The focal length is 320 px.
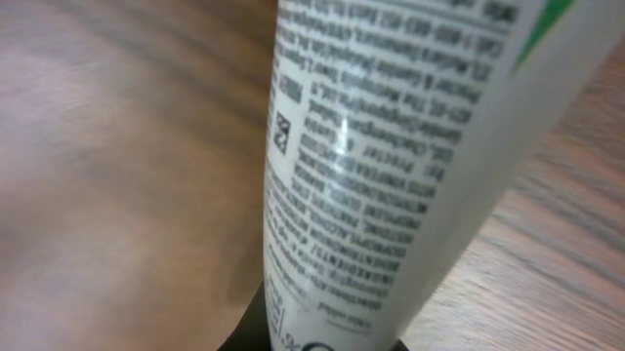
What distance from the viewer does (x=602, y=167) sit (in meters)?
0.084

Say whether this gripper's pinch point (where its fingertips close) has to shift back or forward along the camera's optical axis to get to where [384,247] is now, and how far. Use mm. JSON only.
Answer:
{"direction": "back", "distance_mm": 40}

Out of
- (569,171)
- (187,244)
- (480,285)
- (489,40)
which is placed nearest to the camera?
(489,40)

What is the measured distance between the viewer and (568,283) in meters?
0.101

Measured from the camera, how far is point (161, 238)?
13.1 centimetres

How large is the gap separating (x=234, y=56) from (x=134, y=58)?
1.34 inches

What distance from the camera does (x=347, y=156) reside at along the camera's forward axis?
0.051 meters

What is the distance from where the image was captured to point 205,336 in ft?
0.507

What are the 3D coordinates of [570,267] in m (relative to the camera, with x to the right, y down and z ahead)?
(0.082, 0.029, 0.098)

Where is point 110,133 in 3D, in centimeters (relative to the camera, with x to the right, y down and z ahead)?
(-7.1, -1.5, 11.3)

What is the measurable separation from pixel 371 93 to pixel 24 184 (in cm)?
15.8

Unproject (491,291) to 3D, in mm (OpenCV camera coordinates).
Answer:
(63, 40, 108)

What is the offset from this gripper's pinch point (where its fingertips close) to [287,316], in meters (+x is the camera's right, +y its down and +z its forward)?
(-0.004, -0.005, -0.029)

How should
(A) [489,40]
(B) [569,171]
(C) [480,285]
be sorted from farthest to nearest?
(C) [480,285] → (B) [569,171] → (A) [489,40]

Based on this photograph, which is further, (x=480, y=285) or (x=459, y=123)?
(x=480, y=285)

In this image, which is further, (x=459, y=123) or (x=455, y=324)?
(x=455, y=324)

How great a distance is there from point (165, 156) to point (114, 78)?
3.0cm

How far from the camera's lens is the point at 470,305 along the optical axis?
11.3 centimetres

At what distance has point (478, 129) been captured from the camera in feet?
0.154

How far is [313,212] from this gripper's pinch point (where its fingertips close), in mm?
47

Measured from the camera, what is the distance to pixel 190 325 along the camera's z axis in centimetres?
15.3

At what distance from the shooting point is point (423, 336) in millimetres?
124

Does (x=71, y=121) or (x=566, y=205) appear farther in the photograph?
(x=71, y=121)

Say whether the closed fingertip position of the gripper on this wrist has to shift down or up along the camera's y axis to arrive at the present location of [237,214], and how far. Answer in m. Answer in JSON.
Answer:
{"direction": "up", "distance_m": 0.020}

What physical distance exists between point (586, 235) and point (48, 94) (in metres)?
0.182

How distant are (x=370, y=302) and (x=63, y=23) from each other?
120mm

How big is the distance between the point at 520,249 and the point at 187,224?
117 millimetres
